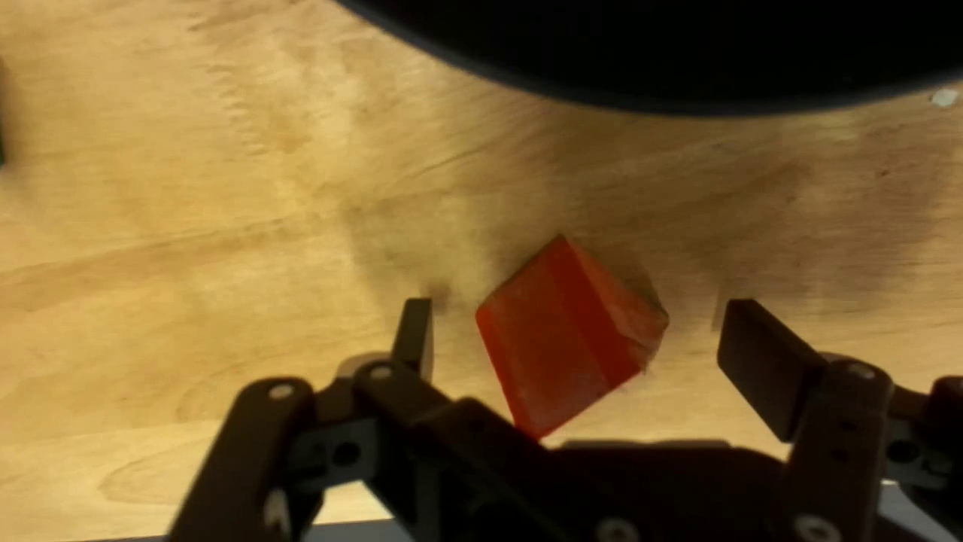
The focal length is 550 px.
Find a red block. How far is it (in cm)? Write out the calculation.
Location: (569, 330)
Edges: (497, 373), (624, 287)
Apparent size = sqrt((624 - 497)**2 + (373 - 287)**2) = 153 px
Actual size ~ 4.3 cm
Depth = focal length * actual size / apparent size = 550 * 4.3 / 153 = 15.5 cm
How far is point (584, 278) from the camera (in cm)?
14.3
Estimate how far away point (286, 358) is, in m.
0.192
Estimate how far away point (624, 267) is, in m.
0.159
